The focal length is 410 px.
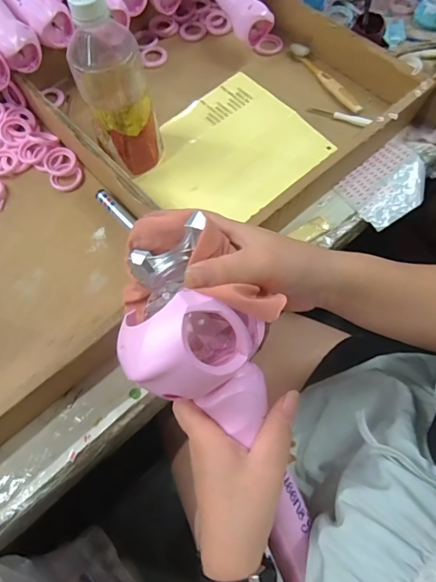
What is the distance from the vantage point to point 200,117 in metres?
0.52

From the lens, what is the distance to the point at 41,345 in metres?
0.40

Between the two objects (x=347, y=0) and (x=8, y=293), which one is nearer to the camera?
(x=8, y=293)

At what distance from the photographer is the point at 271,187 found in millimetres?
481

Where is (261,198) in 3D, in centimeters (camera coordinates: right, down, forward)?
(4.9, -10.5, 47.6)

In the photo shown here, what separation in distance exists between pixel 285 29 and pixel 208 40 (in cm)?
10.6

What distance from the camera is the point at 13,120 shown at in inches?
19.48

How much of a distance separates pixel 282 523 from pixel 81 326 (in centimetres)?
25.6

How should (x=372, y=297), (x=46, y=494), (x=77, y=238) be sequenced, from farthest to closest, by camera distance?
(x=77, y=238), (x=46, y=494), (x=372, y=297)

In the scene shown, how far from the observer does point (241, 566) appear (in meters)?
0.25

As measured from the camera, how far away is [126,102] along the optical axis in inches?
15.53

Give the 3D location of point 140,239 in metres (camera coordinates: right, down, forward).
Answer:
(-0.060, -0.039, 0.312)

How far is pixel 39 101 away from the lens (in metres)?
0.47

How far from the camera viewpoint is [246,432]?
0.29 meters

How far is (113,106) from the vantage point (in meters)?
0.40

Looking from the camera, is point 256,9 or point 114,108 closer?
point 114,108

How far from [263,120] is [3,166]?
1.036ft

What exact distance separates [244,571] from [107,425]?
0.586ft

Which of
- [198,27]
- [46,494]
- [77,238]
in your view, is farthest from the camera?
[198,27]

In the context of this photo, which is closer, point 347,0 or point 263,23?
point 263,23

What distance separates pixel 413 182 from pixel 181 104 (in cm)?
30.2

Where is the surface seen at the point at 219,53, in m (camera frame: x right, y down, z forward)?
(0.001, -0.324, 0.570)

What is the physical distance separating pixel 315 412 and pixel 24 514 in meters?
0.28
